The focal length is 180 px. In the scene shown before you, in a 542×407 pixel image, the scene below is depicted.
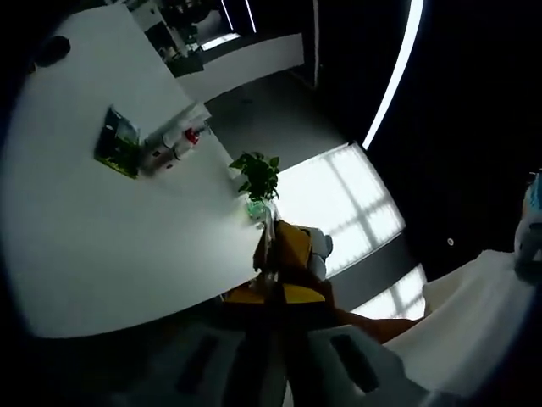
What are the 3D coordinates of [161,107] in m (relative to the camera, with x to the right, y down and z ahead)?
(-0.422, -0.363, 0.500)

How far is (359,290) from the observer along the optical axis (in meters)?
2.15

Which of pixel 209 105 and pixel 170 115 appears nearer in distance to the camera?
pixel 170 115

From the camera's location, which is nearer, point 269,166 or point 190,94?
point 269,166

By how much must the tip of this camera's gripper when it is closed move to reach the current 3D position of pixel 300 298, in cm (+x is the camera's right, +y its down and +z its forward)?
(1.6, -0.1, -4.0)

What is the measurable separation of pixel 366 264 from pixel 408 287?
3.179 ft

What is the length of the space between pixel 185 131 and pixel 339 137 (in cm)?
299.6

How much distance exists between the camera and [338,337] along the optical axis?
0.05 meters

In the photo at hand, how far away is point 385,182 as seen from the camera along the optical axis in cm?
253.0

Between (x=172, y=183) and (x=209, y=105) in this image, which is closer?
(x=172, y=183)

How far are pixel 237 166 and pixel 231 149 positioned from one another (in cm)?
179.4

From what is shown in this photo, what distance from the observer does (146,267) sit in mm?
223

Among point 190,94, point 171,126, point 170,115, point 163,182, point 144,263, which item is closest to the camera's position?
point 144,263

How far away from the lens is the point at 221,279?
46.0cm

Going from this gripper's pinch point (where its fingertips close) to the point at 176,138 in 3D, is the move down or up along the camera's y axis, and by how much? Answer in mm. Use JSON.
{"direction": "up", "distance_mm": 185}

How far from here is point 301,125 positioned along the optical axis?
2922 mm

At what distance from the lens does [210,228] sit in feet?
1.85

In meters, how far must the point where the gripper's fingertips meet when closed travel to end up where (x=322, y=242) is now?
0.13

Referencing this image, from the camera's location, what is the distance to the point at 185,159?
0.59 m

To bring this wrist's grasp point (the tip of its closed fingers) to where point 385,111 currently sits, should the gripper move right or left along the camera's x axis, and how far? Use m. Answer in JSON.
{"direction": "right", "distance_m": 1.284}

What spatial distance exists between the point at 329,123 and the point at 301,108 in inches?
22.95

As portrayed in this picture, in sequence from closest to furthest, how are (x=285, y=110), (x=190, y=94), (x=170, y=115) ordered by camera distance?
(x=170, y=115) < (x=190, y=94) < (x=285, y=110)

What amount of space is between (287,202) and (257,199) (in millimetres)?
1370

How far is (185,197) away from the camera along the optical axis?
1.576ft

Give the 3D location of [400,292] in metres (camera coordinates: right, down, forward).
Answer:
(1.993, 1.399, 2.046)

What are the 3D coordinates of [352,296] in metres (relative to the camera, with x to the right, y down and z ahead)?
(1.129, 1.318, 2.145)

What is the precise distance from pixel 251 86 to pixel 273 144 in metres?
1.66
